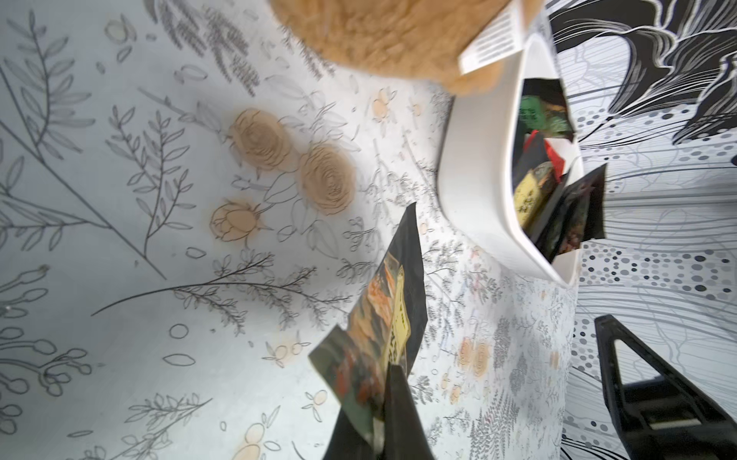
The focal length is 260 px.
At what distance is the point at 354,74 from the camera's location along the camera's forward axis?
16.4cm

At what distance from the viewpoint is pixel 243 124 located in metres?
0.12

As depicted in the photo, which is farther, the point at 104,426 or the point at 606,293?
the point at 606,293

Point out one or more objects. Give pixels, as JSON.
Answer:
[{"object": "yellow label", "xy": [399, 325]}]

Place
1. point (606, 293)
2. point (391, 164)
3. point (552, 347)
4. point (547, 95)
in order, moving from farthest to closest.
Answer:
point (606, 293)
point (552, 347)
point (547, 95)
point (391, 164)

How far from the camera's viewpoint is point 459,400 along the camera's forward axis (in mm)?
262

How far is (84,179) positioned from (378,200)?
0.14 m

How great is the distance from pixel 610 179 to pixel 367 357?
900 millimetres

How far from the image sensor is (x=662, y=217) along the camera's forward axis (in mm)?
665

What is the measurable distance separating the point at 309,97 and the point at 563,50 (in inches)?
22.17

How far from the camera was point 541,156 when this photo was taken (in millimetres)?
218

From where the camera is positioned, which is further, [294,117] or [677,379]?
[677,379]

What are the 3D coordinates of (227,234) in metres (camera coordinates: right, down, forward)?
(-0.065, 0.001, 0.117)

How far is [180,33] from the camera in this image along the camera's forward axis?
104mm

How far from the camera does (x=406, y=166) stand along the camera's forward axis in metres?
0.20

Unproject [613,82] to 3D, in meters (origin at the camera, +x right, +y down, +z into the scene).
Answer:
(0.463, -0.269, 0.495)

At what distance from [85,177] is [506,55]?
6.46 inches

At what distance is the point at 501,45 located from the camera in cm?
10.8
